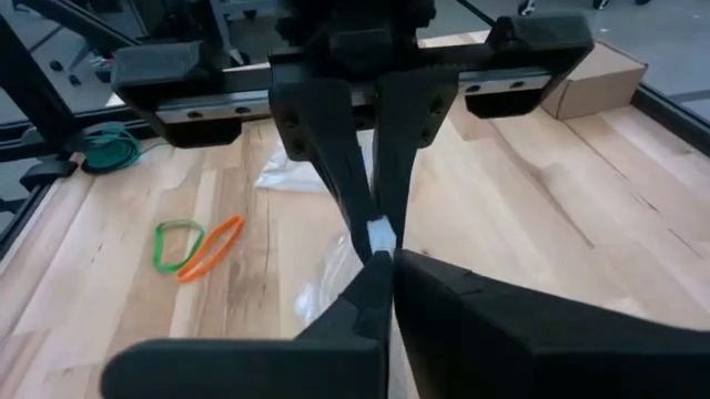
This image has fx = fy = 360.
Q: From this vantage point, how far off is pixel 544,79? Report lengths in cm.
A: I'd say 16.2 centimeters.
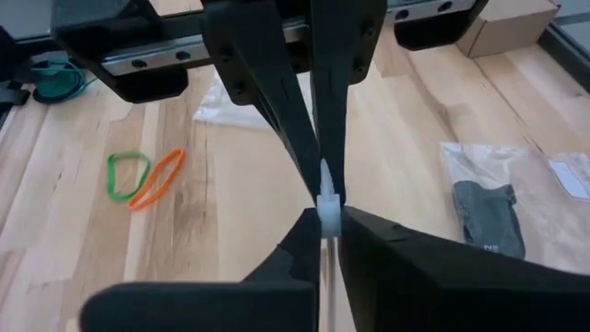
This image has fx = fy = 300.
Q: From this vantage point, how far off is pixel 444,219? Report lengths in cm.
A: I'd say 28.2 centimeters.
